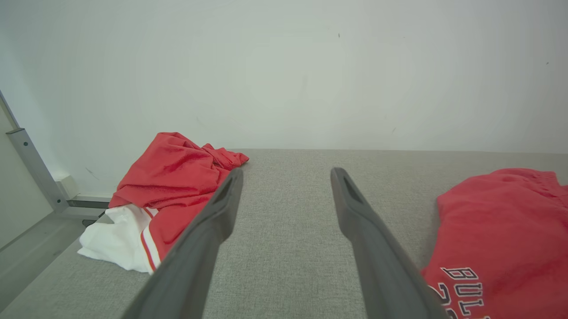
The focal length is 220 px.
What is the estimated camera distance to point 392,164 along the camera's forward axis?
15.68 inches

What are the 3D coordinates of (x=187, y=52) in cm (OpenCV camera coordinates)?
(-25.6, -31.1, 55.3)

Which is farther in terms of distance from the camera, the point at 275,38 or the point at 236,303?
the point at 275,38

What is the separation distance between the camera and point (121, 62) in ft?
1.880

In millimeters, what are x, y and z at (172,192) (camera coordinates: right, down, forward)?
(-149, 30, 282)

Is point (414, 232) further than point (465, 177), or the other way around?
point (465, 177)

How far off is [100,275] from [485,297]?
0.374 meters

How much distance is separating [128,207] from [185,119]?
0.408 m

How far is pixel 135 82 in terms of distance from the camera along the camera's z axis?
59.4 cm

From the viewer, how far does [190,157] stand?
32.2 centimetres

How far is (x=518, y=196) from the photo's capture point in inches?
8.74

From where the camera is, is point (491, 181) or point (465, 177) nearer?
point (491, 181)

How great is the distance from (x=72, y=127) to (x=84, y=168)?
14.9 cm

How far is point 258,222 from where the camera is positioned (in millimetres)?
276

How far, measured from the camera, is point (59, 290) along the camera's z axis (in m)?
0.212

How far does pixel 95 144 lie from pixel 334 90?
0.779 metres

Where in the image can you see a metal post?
(30, 168)

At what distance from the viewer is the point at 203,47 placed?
0.548 metres
